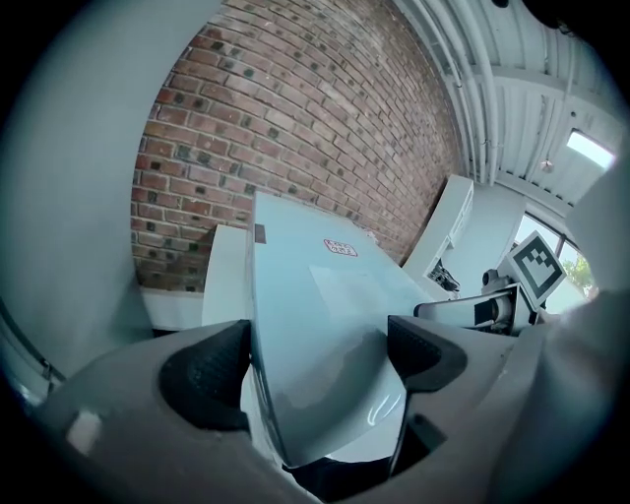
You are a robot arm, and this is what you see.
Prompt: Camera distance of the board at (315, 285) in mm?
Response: It's 101 mm away.

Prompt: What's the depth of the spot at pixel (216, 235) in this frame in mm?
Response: I'd say 444 mm.

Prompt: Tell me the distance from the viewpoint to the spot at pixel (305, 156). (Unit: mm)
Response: Looks like 559 mm.

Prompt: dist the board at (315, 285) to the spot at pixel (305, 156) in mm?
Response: Close to 617 mm.

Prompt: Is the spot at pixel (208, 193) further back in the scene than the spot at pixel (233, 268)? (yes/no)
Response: Yes

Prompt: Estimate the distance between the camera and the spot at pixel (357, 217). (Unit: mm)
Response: About 881 mm from the camera.

